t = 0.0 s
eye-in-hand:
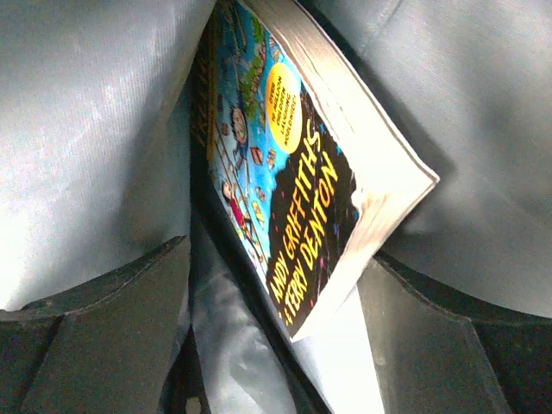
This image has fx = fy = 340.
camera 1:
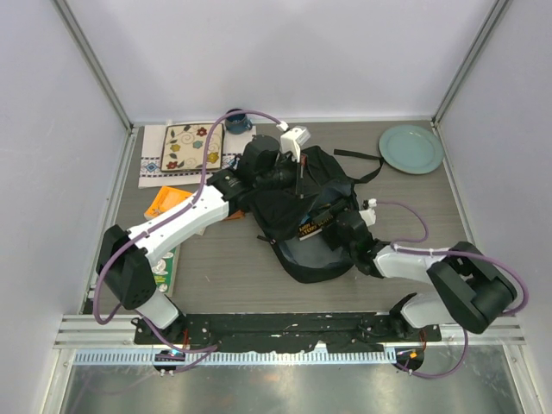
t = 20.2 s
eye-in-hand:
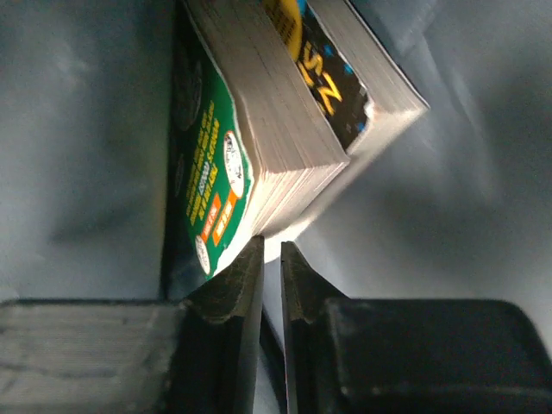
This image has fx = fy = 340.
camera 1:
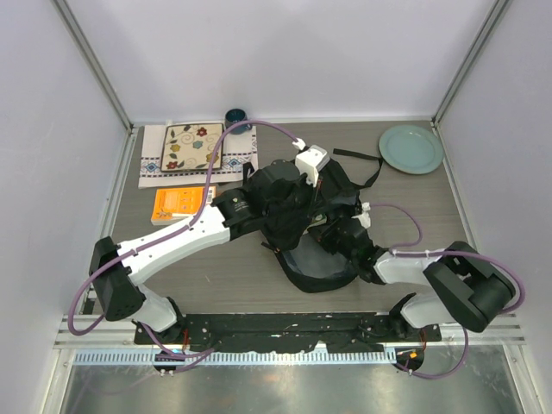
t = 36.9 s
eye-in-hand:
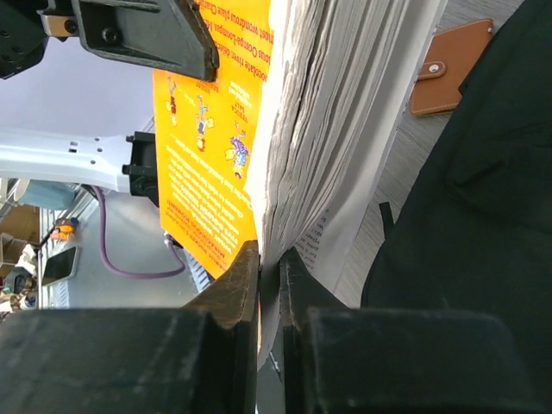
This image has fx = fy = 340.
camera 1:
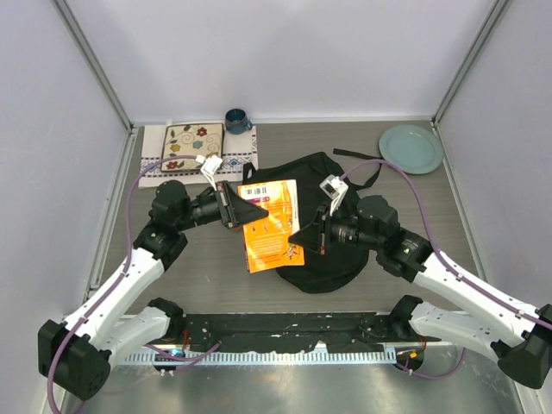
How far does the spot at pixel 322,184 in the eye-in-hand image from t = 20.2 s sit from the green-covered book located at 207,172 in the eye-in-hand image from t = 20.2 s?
5.2 centimetres.

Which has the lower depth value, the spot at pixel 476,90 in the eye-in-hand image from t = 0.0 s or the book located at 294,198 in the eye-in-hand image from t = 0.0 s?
The spot at pixel 476,90 in the eye-in-hand image from t = 0.0 s.

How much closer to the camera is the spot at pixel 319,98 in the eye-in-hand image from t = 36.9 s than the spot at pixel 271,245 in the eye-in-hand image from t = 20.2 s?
7.3 centimetres.

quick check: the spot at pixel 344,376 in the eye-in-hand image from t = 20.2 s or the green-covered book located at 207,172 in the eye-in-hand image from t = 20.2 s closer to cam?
The spot at pixel 344,376 in the eye-in-hand image from t = 20.2 s.

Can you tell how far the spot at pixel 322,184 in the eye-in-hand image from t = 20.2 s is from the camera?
12.2 centimetres.

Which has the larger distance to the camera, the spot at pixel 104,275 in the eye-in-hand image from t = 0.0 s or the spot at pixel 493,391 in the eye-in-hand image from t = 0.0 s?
The spot at pixel 104,275 in the eye-in-hand image from t = 0.0 s.

